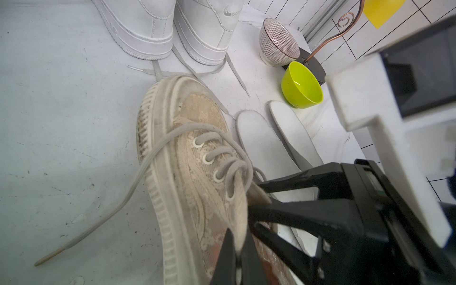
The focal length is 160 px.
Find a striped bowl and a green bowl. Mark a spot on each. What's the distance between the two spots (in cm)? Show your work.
Striped bowl: pixel (274, 50), depth ≈ 35.9 cm
Green bowl: pixel (304, 97), depth ≈ 34.3 cm
Difference across the image ≈ 11.9 cm
Depth difference = 35.9 - 34.3 = 1.6 cm
Total distance = √(difference across the image² + depth difference²) = √(11.9² + 1.6²) = 12.0 cm
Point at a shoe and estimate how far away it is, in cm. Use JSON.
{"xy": [138, 22], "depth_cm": 19.7}
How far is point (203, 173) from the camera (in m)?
0.112
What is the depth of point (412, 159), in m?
0.075
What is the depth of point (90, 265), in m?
0.134
